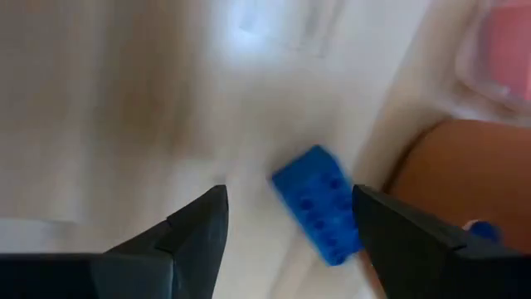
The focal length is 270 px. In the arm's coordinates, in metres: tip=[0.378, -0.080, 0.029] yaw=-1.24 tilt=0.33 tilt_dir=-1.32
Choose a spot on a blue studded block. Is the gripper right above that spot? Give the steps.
Blue studded block: pixel (317, 203)
Going straight down, the gripper lands at: (269, 165)
Offset right in the picture ≈ 0.018 m
Offset up in the picture ≈ -0.016 m
Picture right, in the arm's axes = (cos(yaw), sin(yaw)) = (cos(-1.24), sin(-1.24)) = (0.325, -0.946)
Picture up, in the arm's axes = (-sin(yaw), cos(yaw)) = (0.946, 0.325)
Move = offset right · picture right + offset up · picture up = 0.018 · (0.325, -0.946) + (-0.016) · (0.946, 0.325) = (-0.009, -0.022) m
Goal = tip + move = (0.378, -0.080) + (-0.009, -0.022) = (0.369, -0.102) m
Distance to move = √((-0.009)² + (-0.022)²) = 0.024 m
Lined up (within 0.02 m)? 0.024 ≥ 0.02, so no
